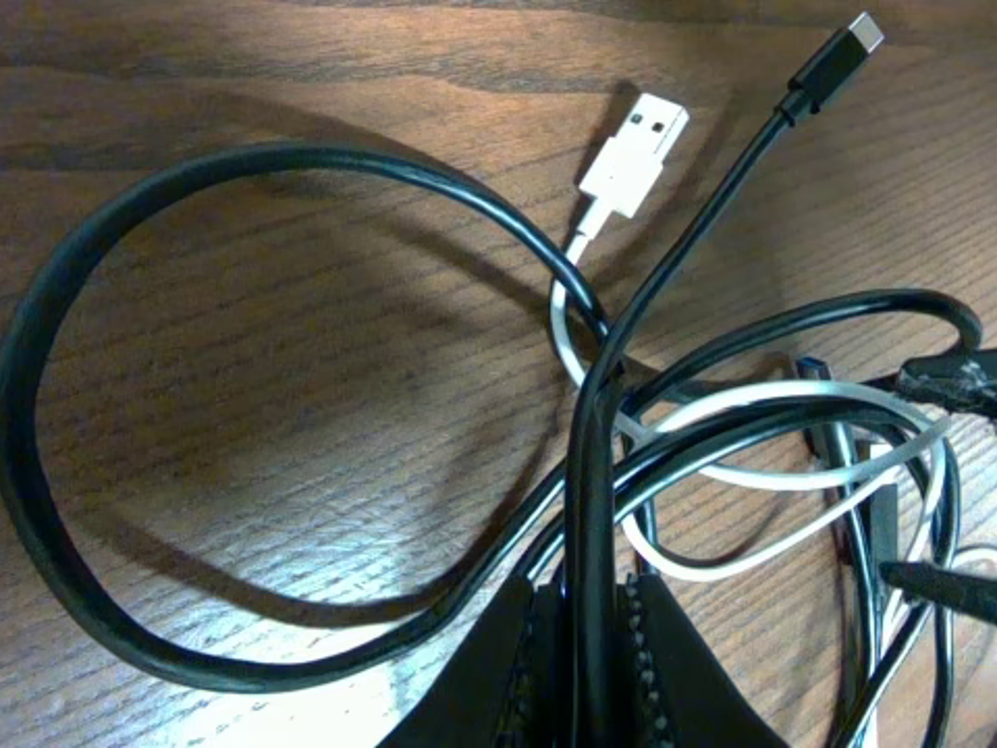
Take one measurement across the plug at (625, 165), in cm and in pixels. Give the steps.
True size ≈ 1.5 cm
Endpoints: (600, 150), (653, 183)
Size in pixels = √((653 - 600)² + (183 - 150)²) = 62 px
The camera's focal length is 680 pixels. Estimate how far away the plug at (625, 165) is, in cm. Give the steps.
Depth = focal length · true size / size in pixels = 680 · 1.5 / 62 = 16.5 cm
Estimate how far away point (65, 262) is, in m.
0.105
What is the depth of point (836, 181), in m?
0.197
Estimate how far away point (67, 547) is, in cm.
10.6
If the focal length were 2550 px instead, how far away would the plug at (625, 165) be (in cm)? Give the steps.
Depth = focal length · true size / size in pixels = 2550 · 1.5 / 62 = 61.7 cm
